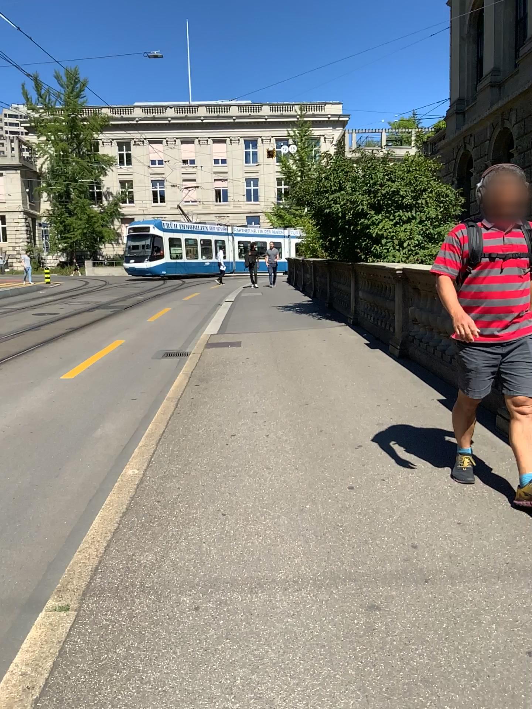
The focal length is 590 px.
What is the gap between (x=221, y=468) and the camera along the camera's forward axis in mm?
3670

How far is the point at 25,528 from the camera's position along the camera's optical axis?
317cm

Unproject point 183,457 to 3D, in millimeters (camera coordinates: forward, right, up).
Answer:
(3873, -551, -685)

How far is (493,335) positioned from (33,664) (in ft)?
8.13

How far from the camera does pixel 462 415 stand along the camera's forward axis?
3.72m

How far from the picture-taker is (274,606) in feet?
7.34

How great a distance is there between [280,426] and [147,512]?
1579mm

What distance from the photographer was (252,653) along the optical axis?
1.99 metres

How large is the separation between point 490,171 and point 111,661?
104 inches

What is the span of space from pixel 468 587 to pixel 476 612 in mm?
157

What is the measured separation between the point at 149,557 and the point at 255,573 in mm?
504

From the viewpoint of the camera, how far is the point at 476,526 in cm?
277

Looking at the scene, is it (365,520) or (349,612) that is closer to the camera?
(349,612)

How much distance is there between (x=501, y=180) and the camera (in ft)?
9.32

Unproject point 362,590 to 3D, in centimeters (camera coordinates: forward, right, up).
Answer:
(232, 38, -93)

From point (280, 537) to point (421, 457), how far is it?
136 cm

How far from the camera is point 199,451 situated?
13.0 ft

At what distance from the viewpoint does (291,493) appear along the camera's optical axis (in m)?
3.27

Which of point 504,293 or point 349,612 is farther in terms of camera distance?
point 504,293

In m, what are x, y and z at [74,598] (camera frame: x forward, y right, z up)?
(2.39, -0.78, -0.99)
